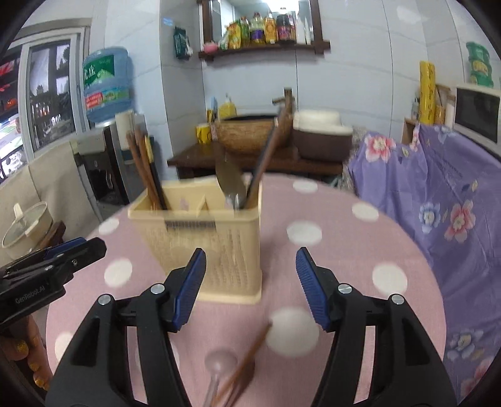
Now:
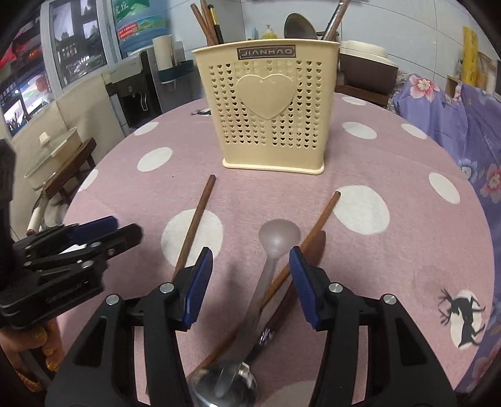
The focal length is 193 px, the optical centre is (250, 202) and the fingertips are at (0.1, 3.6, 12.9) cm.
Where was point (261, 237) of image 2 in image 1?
[206, 364]
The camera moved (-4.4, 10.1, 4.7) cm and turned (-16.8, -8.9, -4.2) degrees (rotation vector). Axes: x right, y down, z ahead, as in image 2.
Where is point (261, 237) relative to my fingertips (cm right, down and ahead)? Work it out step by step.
In image 1: (206, 364)
Lens distortion: too large to triangulate
Estimated depth ≈ 17.6 cm
Right of the camera = (x − centre x) × depth / focal length = (261 − 250) × 17.6 / 193 = 1.0 cm
Down from the camera = (y − centre y) × depth / focal length = (237 − 202) × 17.6 / 193 = 3.2 cm
From the fingertips = (right, down, depth) − fingertips = (1.0, 3.2, 17.6) − (0.1, 3.6, 12.9) = (0.9, -0.4, 4.7) cm
Between the fingers? no
